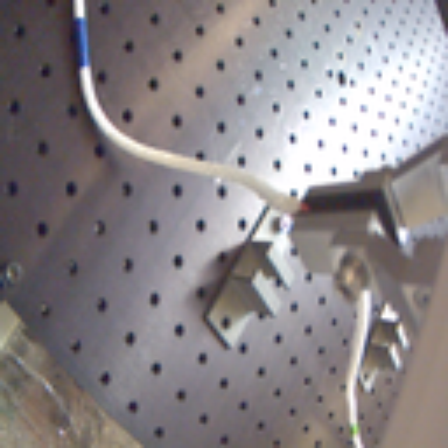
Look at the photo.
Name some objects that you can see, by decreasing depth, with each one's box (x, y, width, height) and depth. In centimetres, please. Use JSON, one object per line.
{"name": "gray metal bracket", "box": [360, 304, 50, 88], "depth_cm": 35.8}
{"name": "gray metal bracket", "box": [206, 210, 88, 136], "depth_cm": 27.1}

